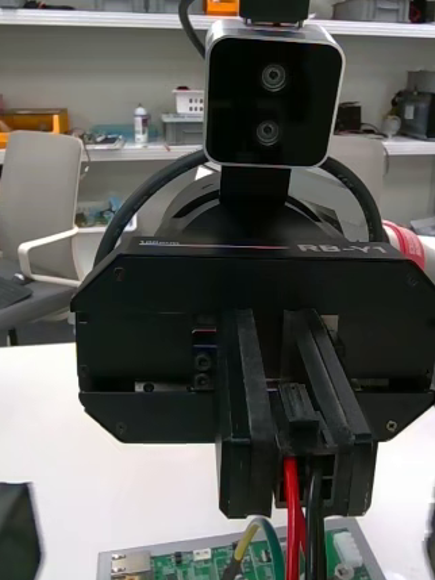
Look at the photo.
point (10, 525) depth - 10.4 cm
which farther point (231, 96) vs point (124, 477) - point (124, 477)
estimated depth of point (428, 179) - 314.4 cm
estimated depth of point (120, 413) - 16.7 cm
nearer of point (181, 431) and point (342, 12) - point (181, 431)
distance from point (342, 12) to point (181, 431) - 284.9 cm
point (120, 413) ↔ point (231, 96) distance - 10.9 cm
